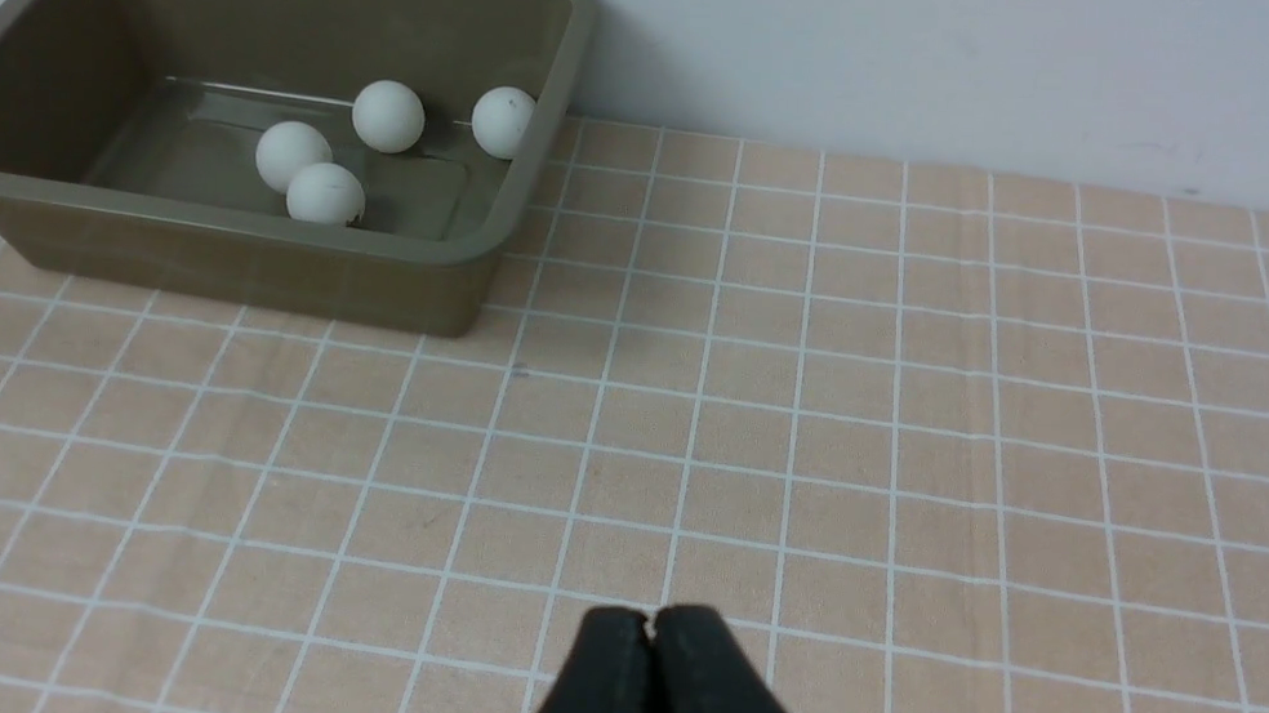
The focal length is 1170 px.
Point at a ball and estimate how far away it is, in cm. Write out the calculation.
Position in the image: (388, 115)
Endpoints: (352, 116), (424, 116)
Span in the image = 424 − 352 = 72 px
Real span ≈ 4.0 cm
Depth = focal length × real span ÷ span in the image = 1170 × 4.0 ÷ 72 = 65.0 cm
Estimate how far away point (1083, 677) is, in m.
0.480
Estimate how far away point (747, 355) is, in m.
0.587
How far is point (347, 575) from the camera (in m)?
0.506
